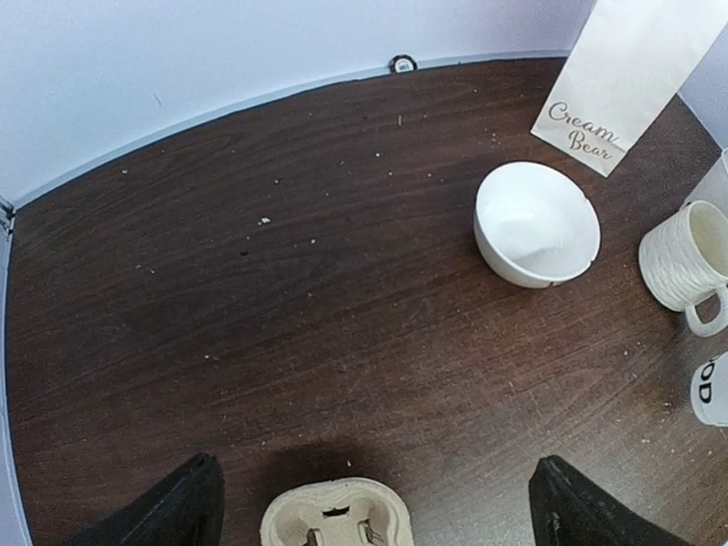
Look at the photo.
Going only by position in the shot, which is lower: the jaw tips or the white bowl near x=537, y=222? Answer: The jaw tips.
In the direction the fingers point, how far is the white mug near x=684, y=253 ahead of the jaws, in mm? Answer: About 213 mm.
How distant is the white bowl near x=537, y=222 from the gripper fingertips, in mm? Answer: About 321 mm.
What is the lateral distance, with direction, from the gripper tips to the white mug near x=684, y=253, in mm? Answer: Right by 296 mm.
